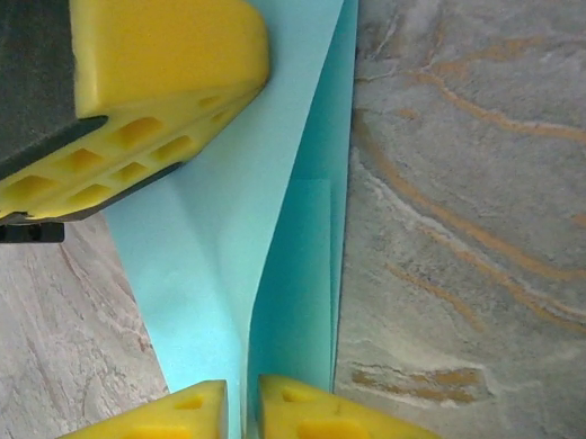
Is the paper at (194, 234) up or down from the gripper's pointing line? up
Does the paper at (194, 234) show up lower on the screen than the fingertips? no
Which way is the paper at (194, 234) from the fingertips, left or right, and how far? left 1.3 centimetres
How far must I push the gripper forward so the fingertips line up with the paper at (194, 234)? 3.5 centimetres
